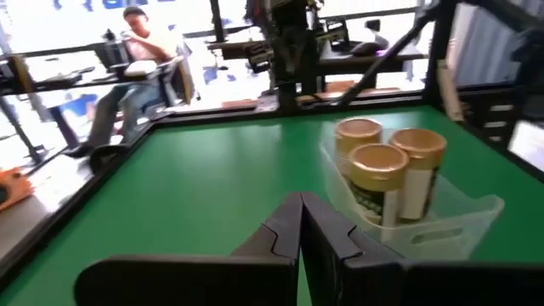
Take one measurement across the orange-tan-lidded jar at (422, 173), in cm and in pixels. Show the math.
Actual size ≈ 9.7 cm
Endpoints: (416, 128), (428, 210)
Size in the image = √((428 − 416)² + (210 − 128)²) = 83 px
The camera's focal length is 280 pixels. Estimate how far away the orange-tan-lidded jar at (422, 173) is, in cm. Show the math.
Depth = focal length × actual size ÷ size in the image = 280 × 9.7 ÷ 83 = 32.7 cm
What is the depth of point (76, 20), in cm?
258.1
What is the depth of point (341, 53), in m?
1.006
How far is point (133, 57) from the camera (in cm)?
201.4
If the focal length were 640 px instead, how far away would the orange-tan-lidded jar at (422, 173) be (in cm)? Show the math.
Depth = focal length × actual size ÷ size in the image = 640 × 9.7 ÷ 83 = 74.8 cm
